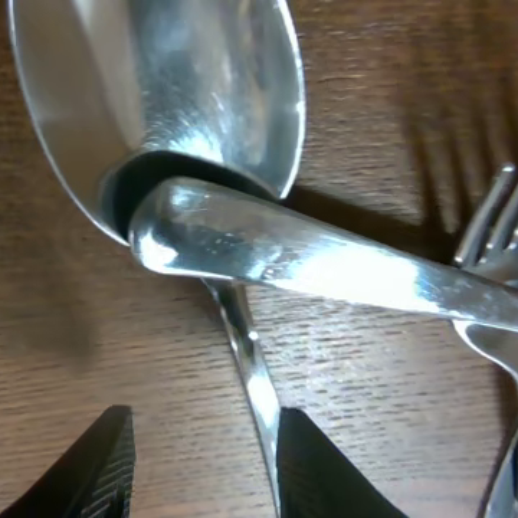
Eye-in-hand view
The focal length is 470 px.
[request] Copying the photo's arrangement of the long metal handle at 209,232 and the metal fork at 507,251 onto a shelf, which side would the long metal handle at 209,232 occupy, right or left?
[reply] left
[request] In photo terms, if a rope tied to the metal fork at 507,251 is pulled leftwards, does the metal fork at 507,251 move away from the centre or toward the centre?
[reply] toward the centre
